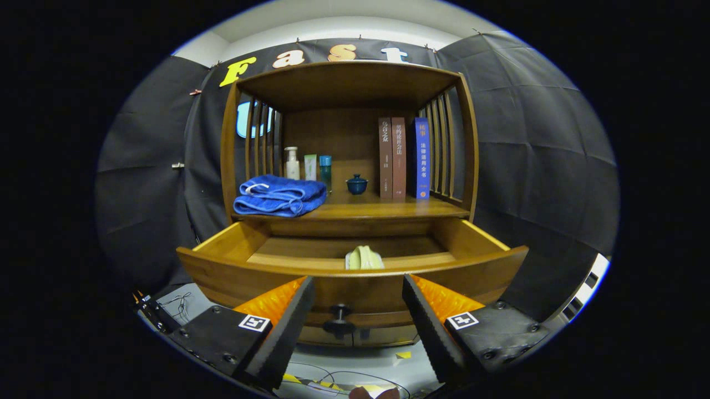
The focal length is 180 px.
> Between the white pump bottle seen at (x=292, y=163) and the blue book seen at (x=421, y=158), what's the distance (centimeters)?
About 40.3 cm, straight-line.
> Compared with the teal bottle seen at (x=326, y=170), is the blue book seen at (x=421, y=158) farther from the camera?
no
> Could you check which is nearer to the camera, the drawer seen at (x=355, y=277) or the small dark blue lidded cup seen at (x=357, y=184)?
It's the drawer.
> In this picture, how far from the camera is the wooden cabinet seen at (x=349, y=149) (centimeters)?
About 64.9 cm.
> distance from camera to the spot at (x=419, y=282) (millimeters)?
That's 123 mm.
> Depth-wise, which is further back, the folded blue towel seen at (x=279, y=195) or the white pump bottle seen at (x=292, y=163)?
Probably the white pump bottle.
